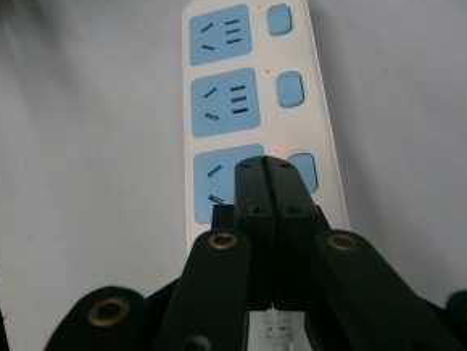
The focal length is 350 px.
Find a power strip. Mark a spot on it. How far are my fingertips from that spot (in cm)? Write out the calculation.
Where the fingertips would meet: pixel (254, 178), depth: about 11.2 cm
Power strip: pixel (256, 113), depth: about 16.7 cm
Ahead = object depth - fingertip depth = 16.7 - 11.2 = 5.5 cm
Right of the fingertips: about 0.6 cm
Down from the fingertips: about -2.8 cm
Distance = sqrt(ahead^2 + right^2 + down^2) = sqrt(5.5^2 + 0.6^2 + (-2.8)^2) = 6.2 cm
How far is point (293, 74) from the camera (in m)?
0.17
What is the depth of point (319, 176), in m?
0.15
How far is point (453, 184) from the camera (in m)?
0.16
